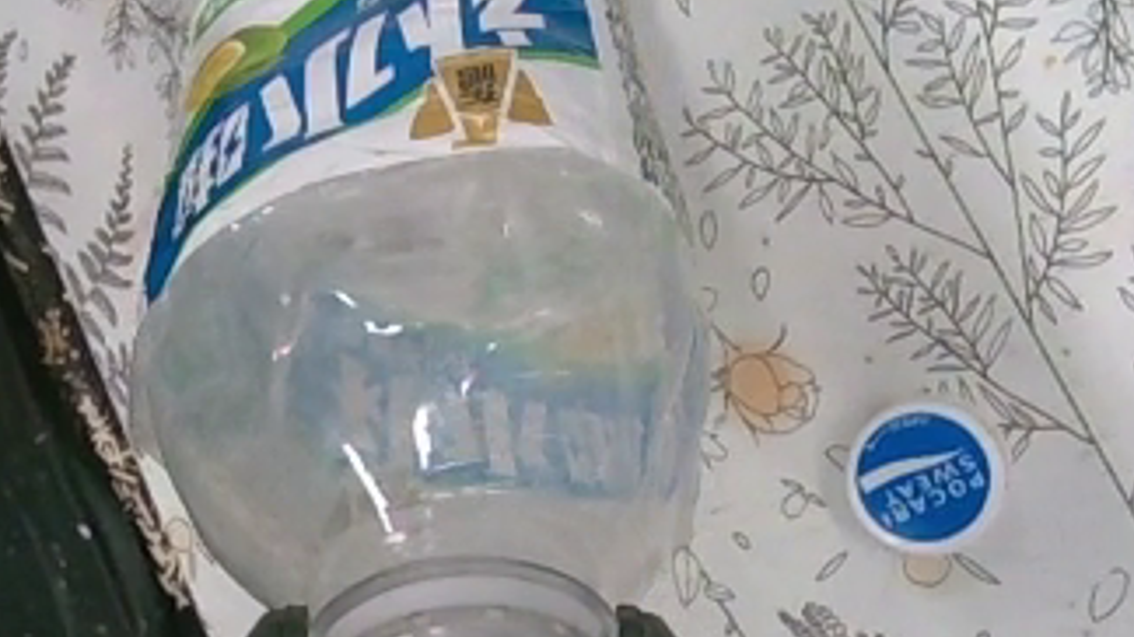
Hmm, which would you say is smaller in real life, the cap near (925, 481) or the bottle near (421, 386)? -> the cap
to bring the cap near (925, 481) to the bottle near (421, 386), closer to camera or farther from camera? -> closer
The bottle near (421, 386) stays where it is. Does the cap near (925, 481) need to be moved left or right to reach it? -> left
